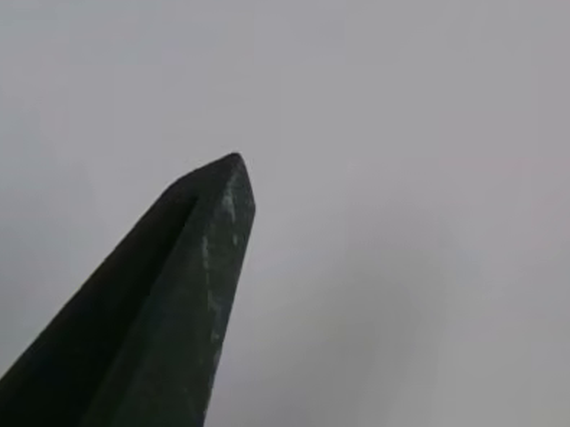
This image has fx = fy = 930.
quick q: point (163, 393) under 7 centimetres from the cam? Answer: no
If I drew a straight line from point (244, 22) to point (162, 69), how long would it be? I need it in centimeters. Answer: 3 centimetres
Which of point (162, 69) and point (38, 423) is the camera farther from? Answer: point (162, 69)
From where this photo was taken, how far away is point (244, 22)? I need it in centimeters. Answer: 30 centimetres
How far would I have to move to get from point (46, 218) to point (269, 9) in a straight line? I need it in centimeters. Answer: 9 centimetres
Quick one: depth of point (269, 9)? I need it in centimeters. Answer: 30 centimetres
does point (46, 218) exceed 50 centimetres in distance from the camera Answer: no
